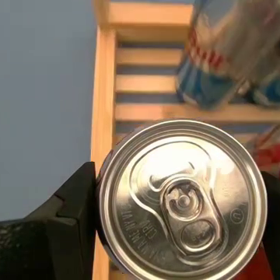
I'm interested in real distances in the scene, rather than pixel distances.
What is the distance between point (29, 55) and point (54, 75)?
1.28 inches

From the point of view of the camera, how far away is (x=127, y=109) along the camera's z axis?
0.735 ft

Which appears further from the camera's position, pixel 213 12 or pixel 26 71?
pixel 26 71

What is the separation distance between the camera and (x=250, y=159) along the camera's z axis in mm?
82

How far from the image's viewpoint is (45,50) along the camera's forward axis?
0.825ft

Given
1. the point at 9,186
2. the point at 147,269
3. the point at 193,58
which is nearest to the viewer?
the point at 147,269

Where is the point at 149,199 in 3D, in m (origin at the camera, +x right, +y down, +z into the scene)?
(0.003, 0.019, 0.081)

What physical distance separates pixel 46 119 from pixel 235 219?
0.655 feet

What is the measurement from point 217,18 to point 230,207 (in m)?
0.091

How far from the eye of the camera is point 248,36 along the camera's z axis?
0.119 m

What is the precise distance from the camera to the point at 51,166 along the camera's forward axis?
0.227m

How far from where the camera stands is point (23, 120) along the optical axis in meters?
0.236

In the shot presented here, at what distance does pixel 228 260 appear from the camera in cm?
7.5

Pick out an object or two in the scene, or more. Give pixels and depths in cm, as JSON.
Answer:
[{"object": "silver can", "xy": [181, 200], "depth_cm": 8.0}]

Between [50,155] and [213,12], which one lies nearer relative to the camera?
[213,12]

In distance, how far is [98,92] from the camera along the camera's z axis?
0.216 metres

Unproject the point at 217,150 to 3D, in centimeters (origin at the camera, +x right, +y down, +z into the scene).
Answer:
(2.6, 0.4, 8.3)
